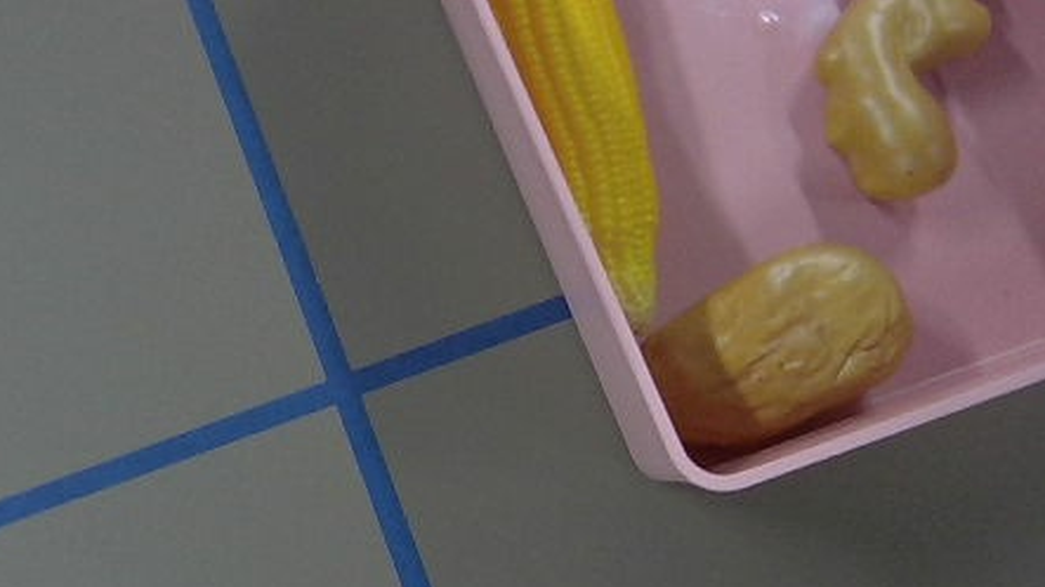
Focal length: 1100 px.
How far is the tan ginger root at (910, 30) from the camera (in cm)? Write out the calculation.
Physical size ≈ 4.9 cm
Opposite edges: (846, 14), (976, 47)
Size in the image = sqrt((976 - 846)^2 + (47 - 14)^2) = 134 px
Distance from the camera = focal length * physical size / size in the image = 1100 * 4.9 / 134 = 40.2 cm
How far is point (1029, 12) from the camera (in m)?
0.424
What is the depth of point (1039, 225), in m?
0.407
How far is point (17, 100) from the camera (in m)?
0.451
